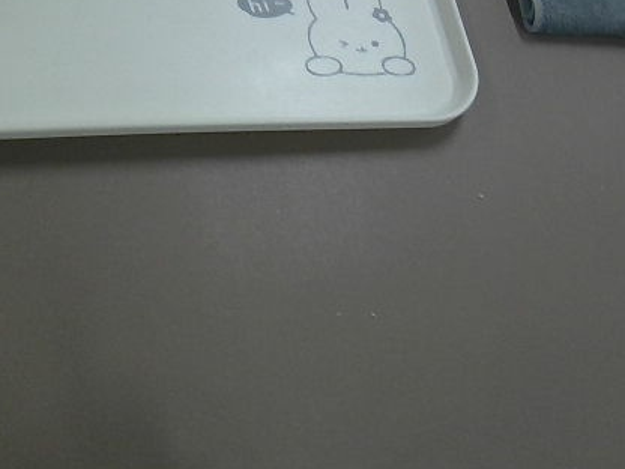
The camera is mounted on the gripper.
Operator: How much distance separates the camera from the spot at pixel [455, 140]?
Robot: Its depth is about 35.6 cm.
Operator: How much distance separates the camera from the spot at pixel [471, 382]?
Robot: Its depth is about 30.3 cm.
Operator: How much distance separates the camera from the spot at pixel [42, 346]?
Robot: Its depth is about 26.7 cm.
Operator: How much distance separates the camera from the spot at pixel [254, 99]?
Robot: Its depth is about 33.4 cm.
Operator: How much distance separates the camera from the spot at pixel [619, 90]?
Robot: Its depth is about 40.1 cm.
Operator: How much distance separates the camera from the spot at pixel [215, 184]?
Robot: Its depth is about 31.3 cm.
